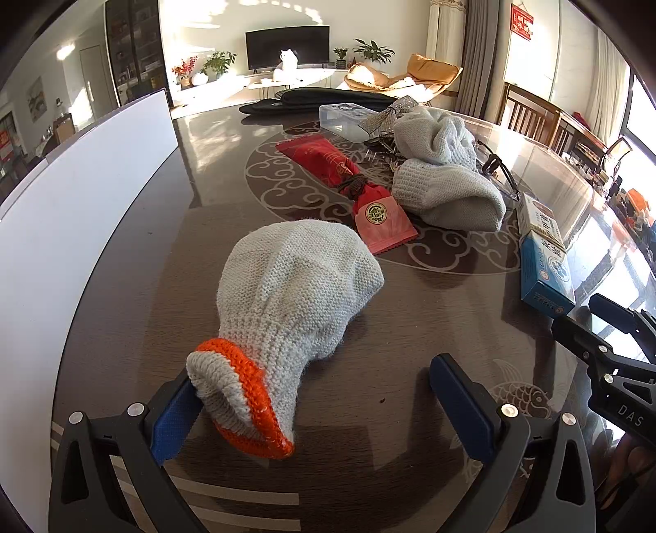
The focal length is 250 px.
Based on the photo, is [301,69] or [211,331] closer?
[211,331]

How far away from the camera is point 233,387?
7.0cm

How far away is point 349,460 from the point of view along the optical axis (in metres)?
0.088

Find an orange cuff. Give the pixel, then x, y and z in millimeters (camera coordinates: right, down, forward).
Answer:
[253,389], at (-21, 32, 71)

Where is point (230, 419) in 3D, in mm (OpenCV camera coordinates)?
(-33, 49, 79)

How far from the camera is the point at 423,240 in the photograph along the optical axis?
166 mm

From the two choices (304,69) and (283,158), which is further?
(304,69)

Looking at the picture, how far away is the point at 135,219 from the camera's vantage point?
0.190 meters

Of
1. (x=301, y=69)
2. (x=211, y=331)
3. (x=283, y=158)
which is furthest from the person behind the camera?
(x=301, y=69)

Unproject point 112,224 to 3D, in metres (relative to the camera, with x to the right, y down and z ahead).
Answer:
(-0.200, -0.058, 0.176)

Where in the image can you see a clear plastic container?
(344,117)

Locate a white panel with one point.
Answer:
[61,197]

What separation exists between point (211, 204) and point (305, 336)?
0.163m

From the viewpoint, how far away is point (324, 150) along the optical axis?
0.164 metres

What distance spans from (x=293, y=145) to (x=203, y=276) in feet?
0.394

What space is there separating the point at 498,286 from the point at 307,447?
15.3 cm

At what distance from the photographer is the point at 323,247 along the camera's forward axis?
0.103 m

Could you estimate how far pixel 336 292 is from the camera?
0.307 feet

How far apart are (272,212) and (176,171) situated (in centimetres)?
16.9

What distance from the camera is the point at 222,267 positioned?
0.496 feet
